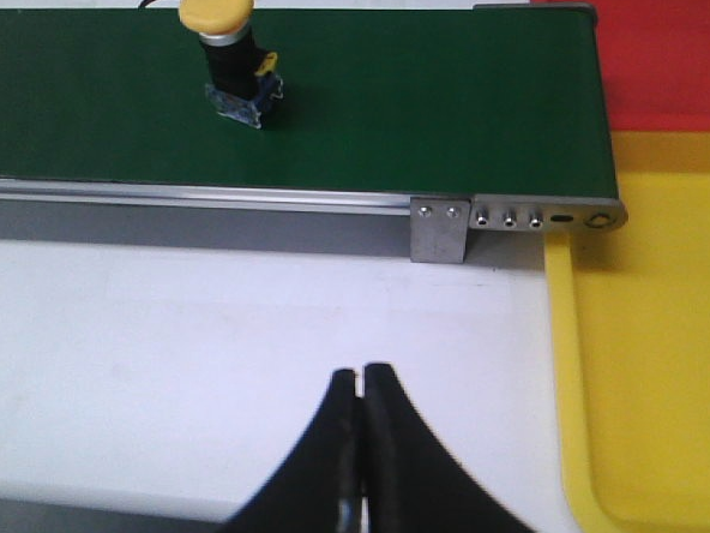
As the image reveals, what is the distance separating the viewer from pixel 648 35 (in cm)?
45.6

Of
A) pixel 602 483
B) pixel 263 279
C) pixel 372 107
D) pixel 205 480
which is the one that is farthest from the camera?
pixel 263 279

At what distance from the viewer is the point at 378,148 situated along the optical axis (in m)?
0.339

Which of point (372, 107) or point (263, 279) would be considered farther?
point (263, 279)

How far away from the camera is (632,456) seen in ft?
1.020

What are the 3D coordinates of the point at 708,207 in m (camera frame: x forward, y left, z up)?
(0.378, -0.225, 0.038)

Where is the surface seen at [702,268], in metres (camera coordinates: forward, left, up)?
(0.359, -0.210, -0.001)

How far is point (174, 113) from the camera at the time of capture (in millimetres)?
364

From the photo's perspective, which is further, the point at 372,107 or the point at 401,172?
the point at 372,107

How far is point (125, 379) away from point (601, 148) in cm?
30.6

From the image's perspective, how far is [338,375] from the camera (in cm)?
10.8

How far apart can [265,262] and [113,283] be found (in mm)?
101

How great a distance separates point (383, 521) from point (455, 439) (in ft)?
0.879

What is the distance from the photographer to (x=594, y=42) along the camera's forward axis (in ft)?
1.197

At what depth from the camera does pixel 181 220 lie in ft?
1.358

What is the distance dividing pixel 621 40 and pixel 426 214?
0.837ft

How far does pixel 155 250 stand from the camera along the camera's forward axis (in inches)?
15.87

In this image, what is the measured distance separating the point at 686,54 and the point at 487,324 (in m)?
0.272

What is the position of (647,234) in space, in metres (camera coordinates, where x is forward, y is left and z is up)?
(0.373, -0.184, 0.020)

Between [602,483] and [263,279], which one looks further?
[263,279]

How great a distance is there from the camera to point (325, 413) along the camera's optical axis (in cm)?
9.3

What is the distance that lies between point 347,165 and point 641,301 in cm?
19.2

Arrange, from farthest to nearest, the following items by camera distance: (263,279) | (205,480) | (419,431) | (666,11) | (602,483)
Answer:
(666,11) > (263,279) > (205,480) > (602,483) > (419,431)
